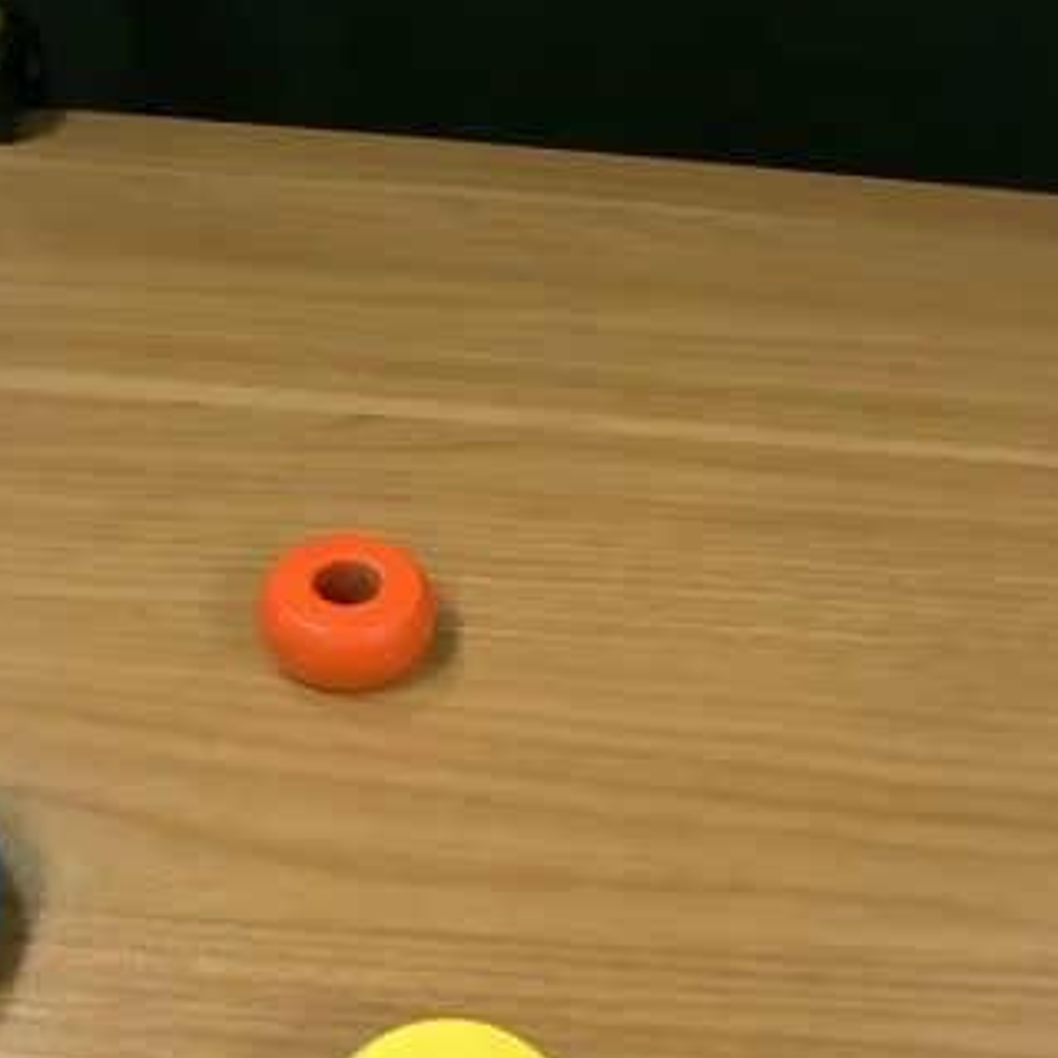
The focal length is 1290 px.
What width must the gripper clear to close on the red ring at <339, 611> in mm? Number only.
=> 43
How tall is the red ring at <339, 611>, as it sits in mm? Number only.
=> 20
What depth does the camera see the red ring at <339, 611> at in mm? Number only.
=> 309
